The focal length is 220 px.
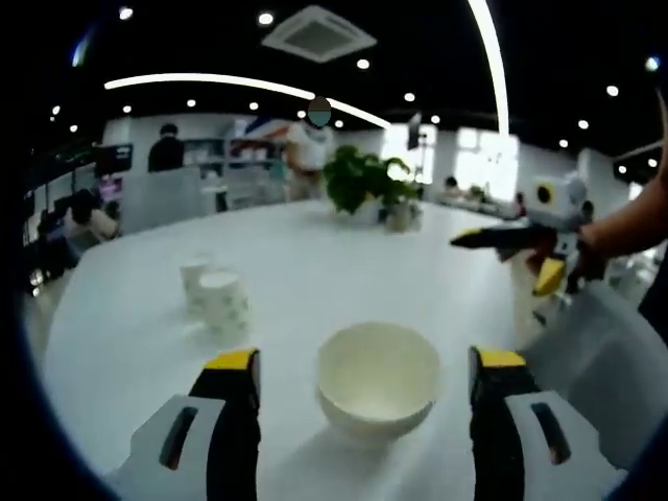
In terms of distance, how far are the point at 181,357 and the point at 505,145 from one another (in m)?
6.110

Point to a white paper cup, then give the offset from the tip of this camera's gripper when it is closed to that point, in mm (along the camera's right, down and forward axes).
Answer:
(224, 302), offset (-141, 0, 87)

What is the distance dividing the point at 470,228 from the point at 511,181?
4684mm

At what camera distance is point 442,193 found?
3.667 meters

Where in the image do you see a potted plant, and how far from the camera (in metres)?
(365, 180), 0.727 metres

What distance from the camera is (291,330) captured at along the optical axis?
27.9cm

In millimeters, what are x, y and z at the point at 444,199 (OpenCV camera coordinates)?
(1531, -983, 3559)

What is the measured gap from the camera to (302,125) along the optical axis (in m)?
1.397

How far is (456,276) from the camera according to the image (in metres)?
0.481

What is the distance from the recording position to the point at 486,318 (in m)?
0.325

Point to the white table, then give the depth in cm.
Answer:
(313, 261), 49.9 cm

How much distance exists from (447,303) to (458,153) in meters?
5.747

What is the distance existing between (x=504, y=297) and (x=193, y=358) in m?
0.552

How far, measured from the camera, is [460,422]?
0.157 meters

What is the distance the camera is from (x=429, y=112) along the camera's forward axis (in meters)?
4.186

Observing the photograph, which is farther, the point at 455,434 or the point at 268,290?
the point at 268,290

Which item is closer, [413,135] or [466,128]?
[413,135]

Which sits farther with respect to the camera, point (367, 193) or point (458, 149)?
point (458, 149)

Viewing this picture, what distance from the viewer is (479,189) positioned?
3.602 meters

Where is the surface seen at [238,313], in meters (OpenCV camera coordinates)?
(-0.137, 0.067, 0.229)
